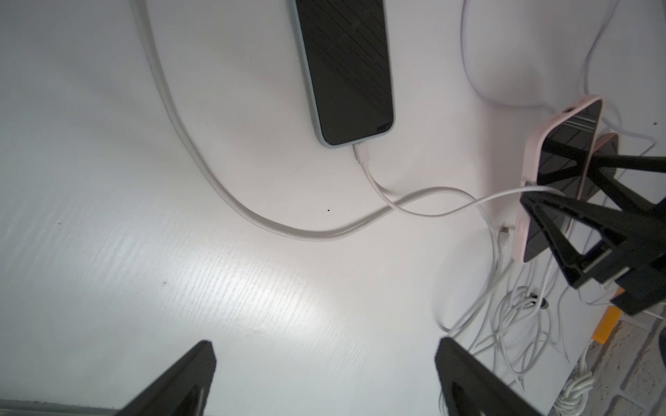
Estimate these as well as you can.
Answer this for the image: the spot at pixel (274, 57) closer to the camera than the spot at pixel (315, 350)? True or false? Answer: true
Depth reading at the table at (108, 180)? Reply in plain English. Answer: Looks like 148mm.
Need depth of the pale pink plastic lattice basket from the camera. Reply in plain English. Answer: I can't tell, because I don't see any pale pink plastic lattice basket.
